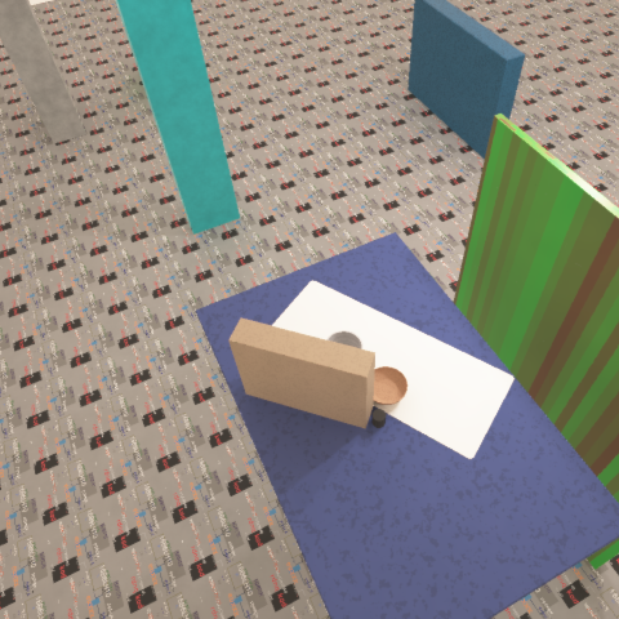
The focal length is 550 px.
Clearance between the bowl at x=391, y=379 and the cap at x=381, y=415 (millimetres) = 16 millimeters
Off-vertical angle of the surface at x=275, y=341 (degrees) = 90 deg
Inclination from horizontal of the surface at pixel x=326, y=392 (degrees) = 90 deg
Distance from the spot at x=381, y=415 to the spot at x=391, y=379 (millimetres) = 102 millimeters
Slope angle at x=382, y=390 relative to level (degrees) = 1 deg
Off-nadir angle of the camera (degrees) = 38 deg
